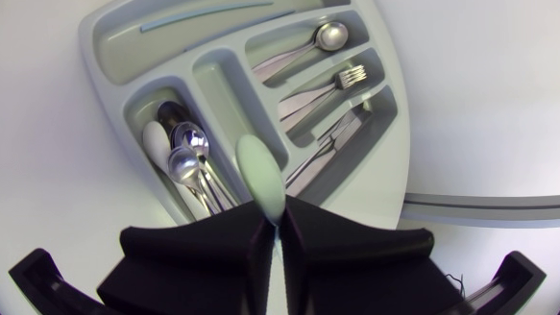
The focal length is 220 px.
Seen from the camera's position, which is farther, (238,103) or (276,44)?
(276,44)

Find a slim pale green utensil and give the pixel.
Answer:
(255, 171)

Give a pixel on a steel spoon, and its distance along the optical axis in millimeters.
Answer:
(317, 41), 281 millimeters

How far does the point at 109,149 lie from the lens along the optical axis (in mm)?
150

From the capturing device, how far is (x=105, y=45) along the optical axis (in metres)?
0.135

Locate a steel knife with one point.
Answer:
(324,143)

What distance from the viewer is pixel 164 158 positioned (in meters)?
0.163

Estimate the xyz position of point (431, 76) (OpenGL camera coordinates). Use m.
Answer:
(0.419, 0.214, -0.464)

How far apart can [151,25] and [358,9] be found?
0.293m

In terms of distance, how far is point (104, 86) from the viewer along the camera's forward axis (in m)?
0.120

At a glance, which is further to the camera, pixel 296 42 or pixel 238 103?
pixel 296 42

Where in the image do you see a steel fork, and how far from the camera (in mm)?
[336, 84], 307 mm

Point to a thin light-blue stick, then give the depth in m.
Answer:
(191, 14), 0.181 m

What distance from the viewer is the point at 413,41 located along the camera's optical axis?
44.4cm

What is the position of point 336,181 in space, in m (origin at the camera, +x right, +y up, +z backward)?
(0.068, -0.029, -0.255)

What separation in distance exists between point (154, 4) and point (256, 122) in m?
0.160

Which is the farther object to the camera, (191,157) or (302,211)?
(191,157)

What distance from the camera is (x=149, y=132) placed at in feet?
0.515

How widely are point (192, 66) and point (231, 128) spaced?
0.238ft

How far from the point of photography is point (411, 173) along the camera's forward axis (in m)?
0.695

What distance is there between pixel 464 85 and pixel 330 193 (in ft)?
1.685

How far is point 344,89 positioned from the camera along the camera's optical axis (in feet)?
1.017
